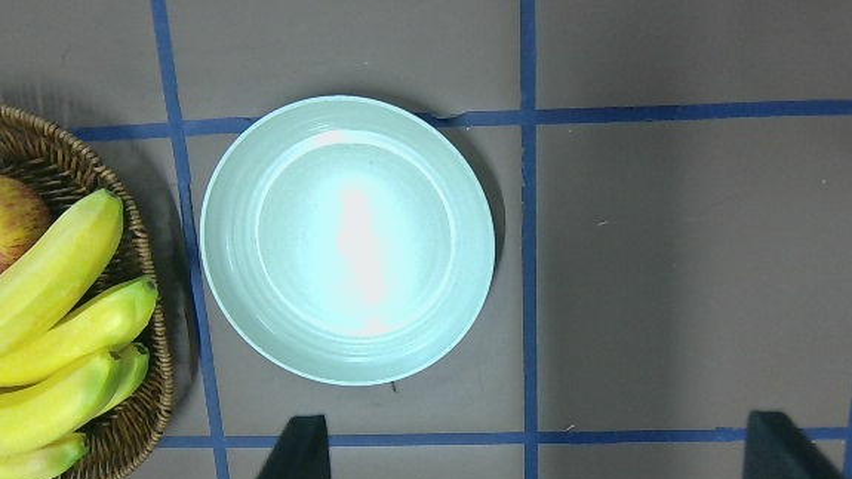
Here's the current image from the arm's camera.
[request] Determine if the pale mint plate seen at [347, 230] is positioned left of the end effector.
[reply] Yep
[request] Given the gripper's current pointing direction, how far ahead of the fingertips is the pale mint plate (centimetres)?
[reply] 32 centimeters from the fingertips.
